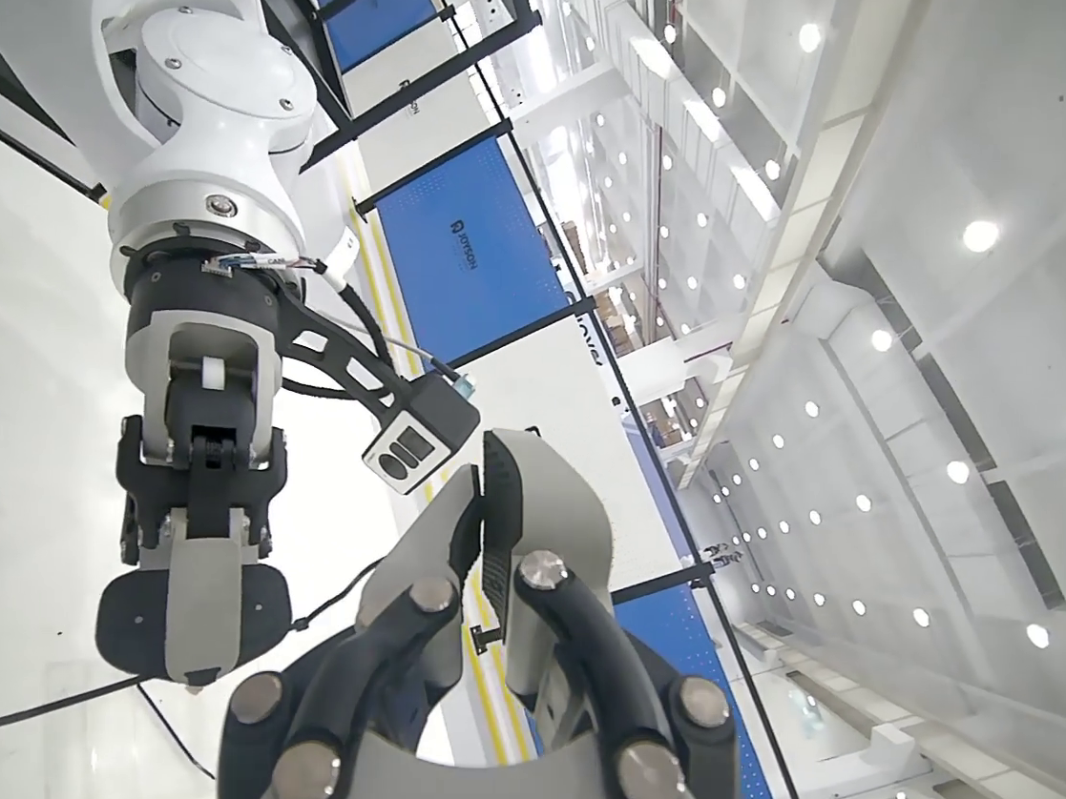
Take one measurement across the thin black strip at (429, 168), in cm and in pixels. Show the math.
Actual size ≈ 64.8 cm
Opposite edges: (357, 210), (510, 123)
Apparent size = √((510 − 357)² + (210 − 123)²) = 176 px
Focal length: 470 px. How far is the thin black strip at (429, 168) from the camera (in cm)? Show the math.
Depth = focal length × actual size / apparent size = 470 × 64.8 / 176 = 173.0 cm
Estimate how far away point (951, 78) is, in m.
2.048
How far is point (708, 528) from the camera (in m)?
5.193
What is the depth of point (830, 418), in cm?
382.0
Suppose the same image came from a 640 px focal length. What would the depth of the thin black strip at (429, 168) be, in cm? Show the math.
Depth = focal length × actual size / apparent size = 640 × 64.8 / 176 = 235.6 cm
